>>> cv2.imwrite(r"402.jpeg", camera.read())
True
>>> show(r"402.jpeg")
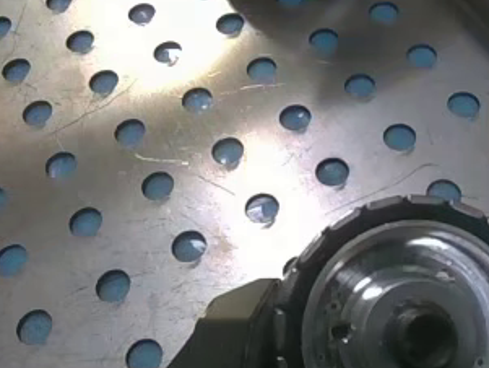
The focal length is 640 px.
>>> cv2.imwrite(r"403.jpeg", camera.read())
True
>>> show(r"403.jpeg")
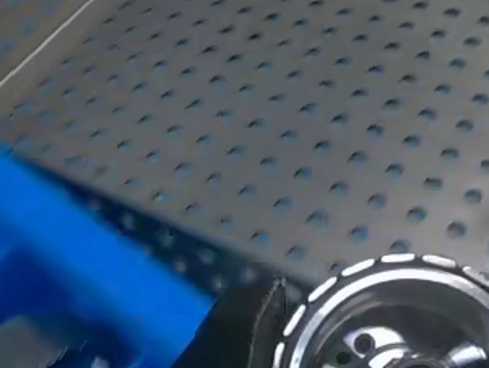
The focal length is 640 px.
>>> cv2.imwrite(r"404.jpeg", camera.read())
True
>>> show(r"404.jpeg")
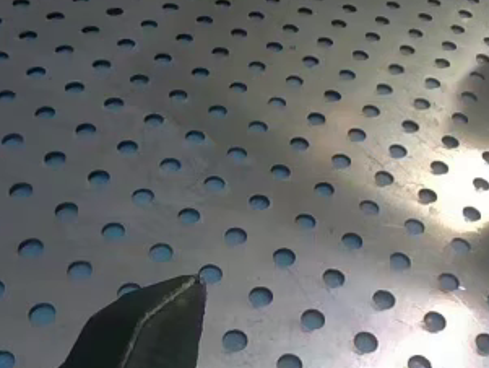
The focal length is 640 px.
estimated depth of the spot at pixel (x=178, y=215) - 7 inches
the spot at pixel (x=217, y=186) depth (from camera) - 8 inches
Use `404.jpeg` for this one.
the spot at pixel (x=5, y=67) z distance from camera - 9 inches
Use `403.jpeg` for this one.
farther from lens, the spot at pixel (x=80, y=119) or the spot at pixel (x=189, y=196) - The spot at pixel (x=80, y=119)
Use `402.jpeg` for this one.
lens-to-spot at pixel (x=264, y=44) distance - 6 inches
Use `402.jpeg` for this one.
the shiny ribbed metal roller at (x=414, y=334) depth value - 3 inches
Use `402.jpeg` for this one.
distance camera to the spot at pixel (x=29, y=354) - 4 inches
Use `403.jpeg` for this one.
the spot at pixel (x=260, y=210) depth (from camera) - 9 inches
